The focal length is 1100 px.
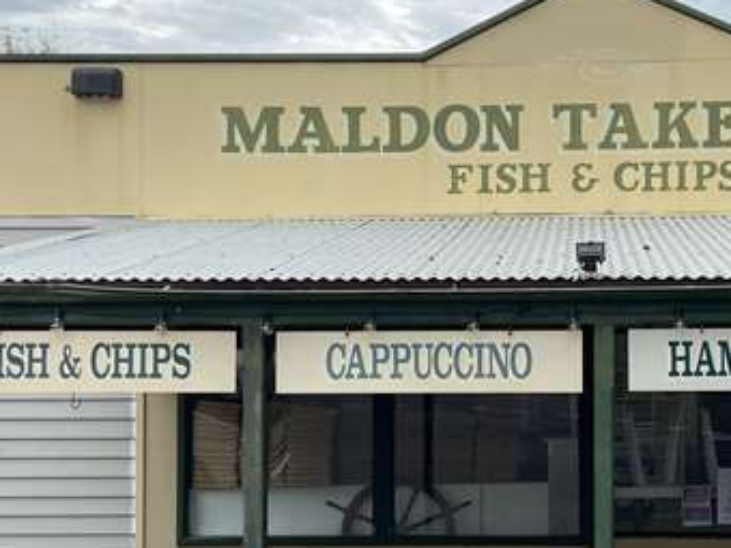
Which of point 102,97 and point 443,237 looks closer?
point 443,237

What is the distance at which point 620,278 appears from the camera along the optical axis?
558 cm

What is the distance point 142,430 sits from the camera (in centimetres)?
971

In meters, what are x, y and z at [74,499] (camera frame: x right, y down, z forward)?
(-2.49, 1.96, 9.79)

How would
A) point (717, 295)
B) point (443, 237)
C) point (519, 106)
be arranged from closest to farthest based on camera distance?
point (717, 295) < point (443, 237) < point (519, 106)

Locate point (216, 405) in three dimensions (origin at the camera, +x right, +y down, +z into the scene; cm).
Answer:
(-128, 115, 973)

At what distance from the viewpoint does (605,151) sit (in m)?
9.16

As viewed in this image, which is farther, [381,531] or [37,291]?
[381,531]

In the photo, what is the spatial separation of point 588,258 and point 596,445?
43.6 inches

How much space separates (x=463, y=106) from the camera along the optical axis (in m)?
9.44

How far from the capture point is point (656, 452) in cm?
884

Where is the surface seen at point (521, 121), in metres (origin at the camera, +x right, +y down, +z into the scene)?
(1.33, -1.29, 9.33)

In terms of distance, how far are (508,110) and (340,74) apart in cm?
148

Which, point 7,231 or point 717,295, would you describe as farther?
point 7,231

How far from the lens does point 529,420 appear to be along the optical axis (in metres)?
9.18

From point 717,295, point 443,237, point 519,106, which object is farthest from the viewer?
point 519,106

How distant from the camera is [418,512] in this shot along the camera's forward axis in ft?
30.4

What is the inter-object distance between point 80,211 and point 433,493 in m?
3.89

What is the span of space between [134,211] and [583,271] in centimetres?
513

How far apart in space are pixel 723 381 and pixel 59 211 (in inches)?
253

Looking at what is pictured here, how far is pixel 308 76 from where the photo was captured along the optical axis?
9.72 m

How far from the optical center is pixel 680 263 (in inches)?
239

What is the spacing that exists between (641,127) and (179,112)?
3948 millimetres
